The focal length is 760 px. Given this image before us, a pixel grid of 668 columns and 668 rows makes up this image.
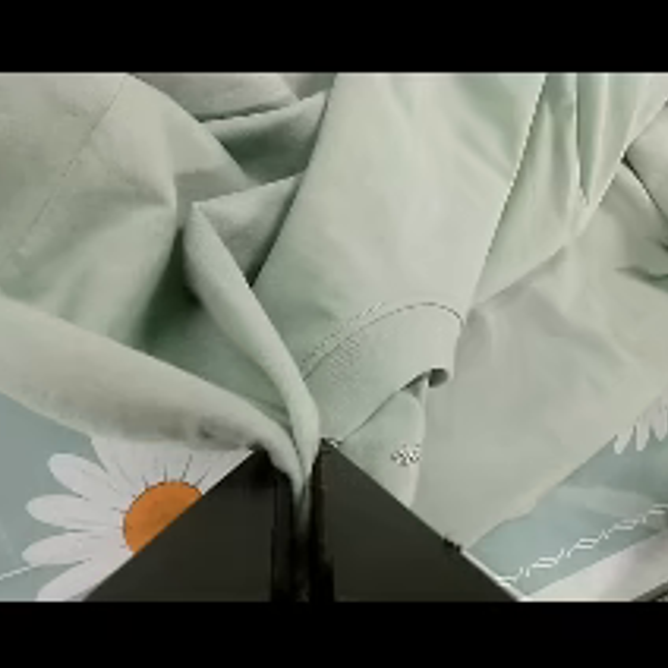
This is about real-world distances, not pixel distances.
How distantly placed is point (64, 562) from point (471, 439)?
21.9 centimetres

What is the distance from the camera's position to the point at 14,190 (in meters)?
0.251

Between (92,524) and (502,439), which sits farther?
(502,439)

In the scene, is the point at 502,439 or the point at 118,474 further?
the point at 502,439

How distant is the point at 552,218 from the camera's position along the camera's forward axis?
0.405 meters

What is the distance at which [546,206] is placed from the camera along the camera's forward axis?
1.320ft

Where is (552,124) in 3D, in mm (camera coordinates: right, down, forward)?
(112, -107, 392)

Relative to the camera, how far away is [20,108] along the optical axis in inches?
9.78

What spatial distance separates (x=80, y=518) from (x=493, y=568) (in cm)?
25.1

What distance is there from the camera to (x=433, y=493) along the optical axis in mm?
412

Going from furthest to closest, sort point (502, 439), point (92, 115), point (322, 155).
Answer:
point (502, 439) > point (322, 155) > point (92, 115)

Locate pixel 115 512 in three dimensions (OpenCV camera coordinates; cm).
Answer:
(-9.4, 7.6, 31.9)

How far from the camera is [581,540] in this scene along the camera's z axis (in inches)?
19.24

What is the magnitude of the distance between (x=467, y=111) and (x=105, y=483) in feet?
0.765

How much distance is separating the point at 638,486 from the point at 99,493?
358 millimetres

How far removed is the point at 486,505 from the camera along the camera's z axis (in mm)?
435

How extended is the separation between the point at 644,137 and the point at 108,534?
0.351 m

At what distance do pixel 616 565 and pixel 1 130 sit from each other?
1.507ft

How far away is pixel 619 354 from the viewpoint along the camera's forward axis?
463 mm

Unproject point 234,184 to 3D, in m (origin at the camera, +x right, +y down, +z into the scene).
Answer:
(-0.039, -0.059, 0.300)

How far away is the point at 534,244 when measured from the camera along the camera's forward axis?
1.323 feet

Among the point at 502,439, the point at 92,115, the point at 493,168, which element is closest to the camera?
the point at 92,115

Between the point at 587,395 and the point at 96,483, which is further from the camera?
the point at 587,395
